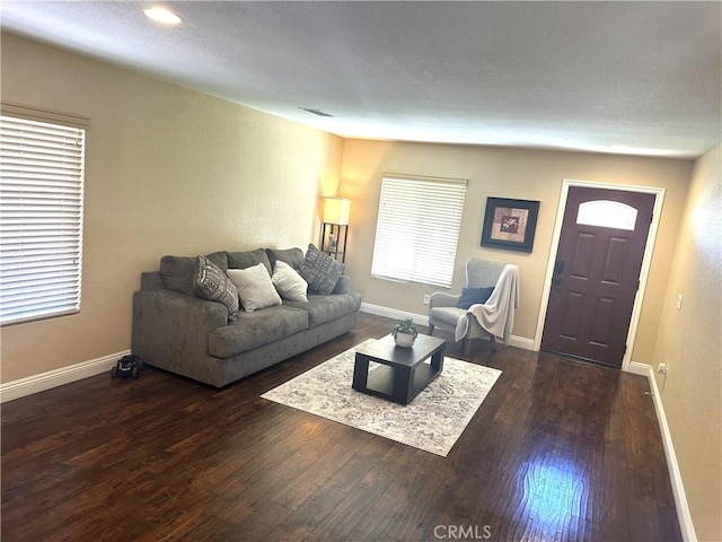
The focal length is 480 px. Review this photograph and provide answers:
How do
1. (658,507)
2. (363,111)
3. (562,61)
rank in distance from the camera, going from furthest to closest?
(363,111) > (658,507) > (562,61)

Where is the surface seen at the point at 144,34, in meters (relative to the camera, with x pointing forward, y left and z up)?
(2.55, 1.15, 1.25)

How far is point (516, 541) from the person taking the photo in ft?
7.77

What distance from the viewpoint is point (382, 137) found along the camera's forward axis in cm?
603

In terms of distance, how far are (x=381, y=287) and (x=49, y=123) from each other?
439 centimetres

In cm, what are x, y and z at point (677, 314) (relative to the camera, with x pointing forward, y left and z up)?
(419, -276, -38)

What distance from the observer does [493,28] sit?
74.3 inches

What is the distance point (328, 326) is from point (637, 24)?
3.88m

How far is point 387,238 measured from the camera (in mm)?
6594

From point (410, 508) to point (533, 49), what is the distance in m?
2.32

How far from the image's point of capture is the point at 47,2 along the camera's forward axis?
2.21 m

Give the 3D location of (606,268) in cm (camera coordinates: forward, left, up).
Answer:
(545, -278, 3)

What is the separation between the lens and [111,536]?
6.90 feet

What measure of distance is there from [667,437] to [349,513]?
101 inches

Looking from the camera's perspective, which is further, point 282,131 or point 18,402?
point 282,131

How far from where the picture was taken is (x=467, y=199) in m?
6.06

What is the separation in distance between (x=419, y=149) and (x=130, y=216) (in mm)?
3724

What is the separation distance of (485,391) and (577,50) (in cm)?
306

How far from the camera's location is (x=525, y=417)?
153 inches

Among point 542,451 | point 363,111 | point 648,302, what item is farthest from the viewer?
point 648,302

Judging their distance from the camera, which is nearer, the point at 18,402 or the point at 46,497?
the point at 46,497

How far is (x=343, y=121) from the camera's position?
4988 millimetres

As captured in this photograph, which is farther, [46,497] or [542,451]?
[542,451]
